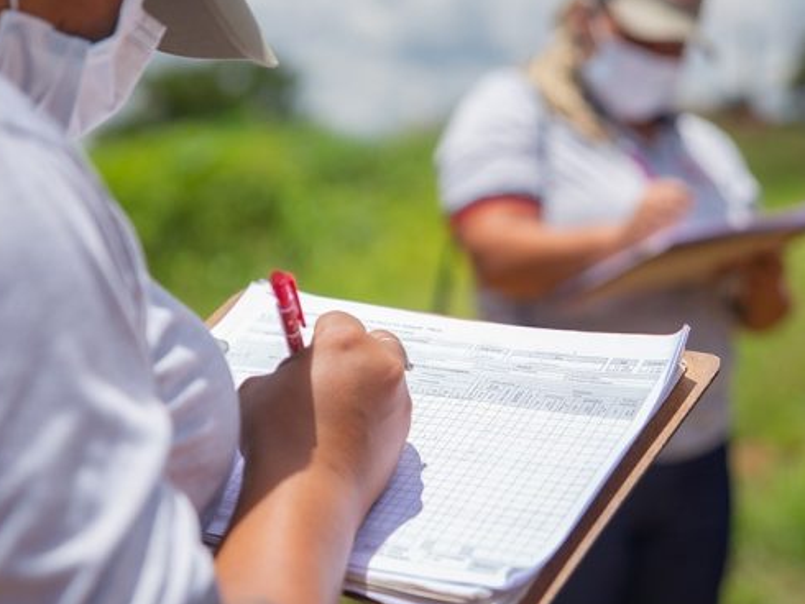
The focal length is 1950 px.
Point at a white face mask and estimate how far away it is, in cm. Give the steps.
Position in the image: (631, 81)
Opposite edges: (584, 63), (676, 97)
Size in pixels = sqrt((676 - 584)^2 + (97 - 63)^2) = 98 px
True size: about 11.9 cm
Distance = focal length * true size / size in pixels = 1950 * 11.9 / 98 = 236.8 cm
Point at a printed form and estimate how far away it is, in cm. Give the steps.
Position in the image: (478, 447)
Opposite edges: (239, 466), (643, 427)
Size in pixels = sqrt((643 - 239)^2 + (466 - 427)^2) = 406 px
True size: about 26.1 cm
Distance = focal length * true size / size in pixels = 1950 * 26.1 / 406 = 125.4 cm
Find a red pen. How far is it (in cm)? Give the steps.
Position in the image: (289, 309)
Opposite edges: (280, 271), (298, 350)
Size in pixels = sqrt((298 - 280)^2 + (350 - 271)^2) = 81 px
True size: about 5.3 cm
Distance = focal length * true size / size in pixels = 1950 * 5.3 / 81 = 127.6 cm
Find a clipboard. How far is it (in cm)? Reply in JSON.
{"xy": [595, 511], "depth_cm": 118.7}
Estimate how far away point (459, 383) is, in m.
1.337
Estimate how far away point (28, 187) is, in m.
0.964
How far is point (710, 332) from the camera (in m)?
2.270
